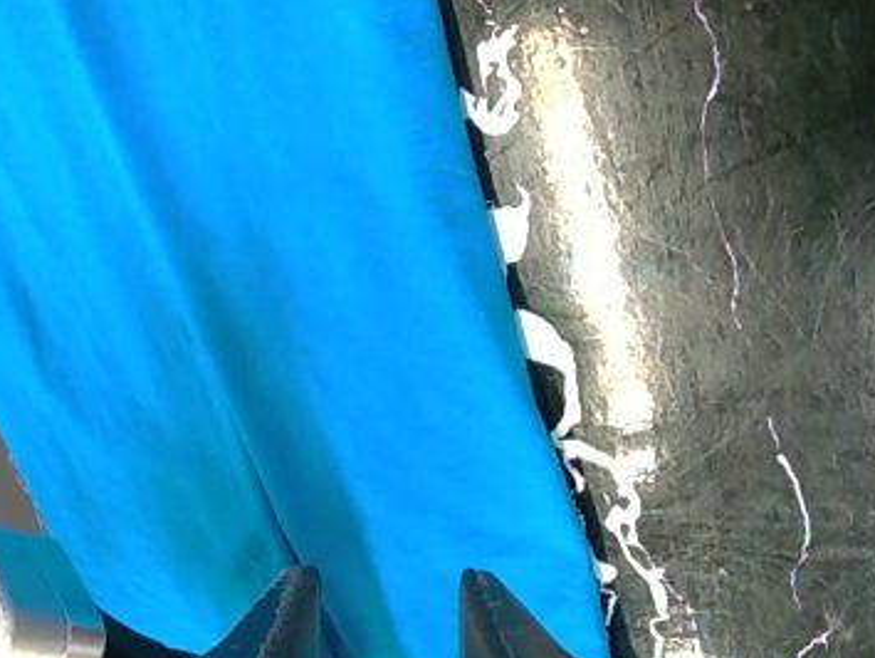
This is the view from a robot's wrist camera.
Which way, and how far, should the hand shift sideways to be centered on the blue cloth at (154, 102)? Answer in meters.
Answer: 0.062 m to the left
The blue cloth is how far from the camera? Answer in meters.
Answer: 0.256 m
